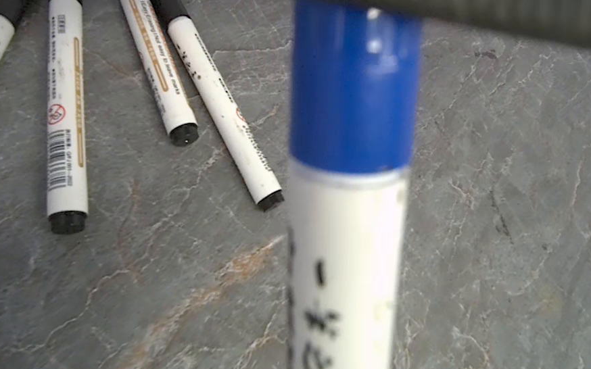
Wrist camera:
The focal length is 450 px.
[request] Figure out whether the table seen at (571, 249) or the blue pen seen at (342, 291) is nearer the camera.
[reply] blue pen
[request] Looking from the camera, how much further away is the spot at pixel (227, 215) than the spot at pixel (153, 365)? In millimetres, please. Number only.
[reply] 34
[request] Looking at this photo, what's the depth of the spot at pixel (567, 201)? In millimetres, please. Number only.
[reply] 337
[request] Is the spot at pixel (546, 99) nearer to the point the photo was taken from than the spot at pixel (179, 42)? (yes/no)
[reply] no
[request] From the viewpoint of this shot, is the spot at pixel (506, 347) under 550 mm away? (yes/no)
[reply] yes
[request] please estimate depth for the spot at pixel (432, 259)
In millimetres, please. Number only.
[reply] 265
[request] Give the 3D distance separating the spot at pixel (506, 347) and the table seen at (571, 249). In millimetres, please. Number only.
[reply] 102
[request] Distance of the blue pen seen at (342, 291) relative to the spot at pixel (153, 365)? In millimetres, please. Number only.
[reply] 162
